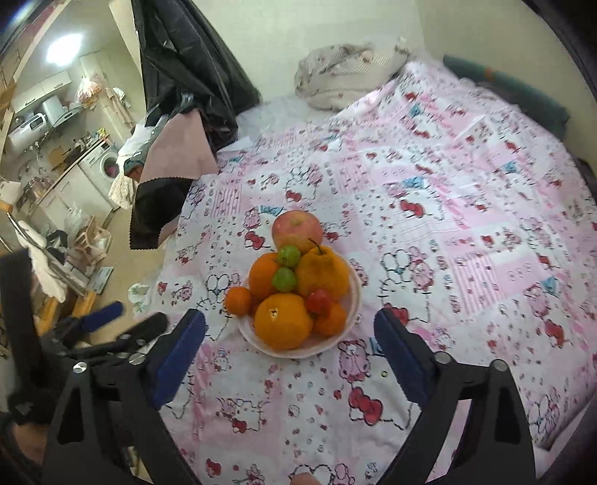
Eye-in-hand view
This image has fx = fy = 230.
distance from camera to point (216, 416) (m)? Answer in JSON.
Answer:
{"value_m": 0.258}
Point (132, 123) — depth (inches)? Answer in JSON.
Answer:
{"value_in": 87.4}
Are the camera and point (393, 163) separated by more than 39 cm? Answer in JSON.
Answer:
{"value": true}
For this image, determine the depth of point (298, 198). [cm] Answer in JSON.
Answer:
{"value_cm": 53.5}
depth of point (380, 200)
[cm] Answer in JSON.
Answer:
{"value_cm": 44.7}
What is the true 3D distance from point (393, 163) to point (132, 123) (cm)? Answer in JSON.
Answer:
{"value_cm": 328.2}
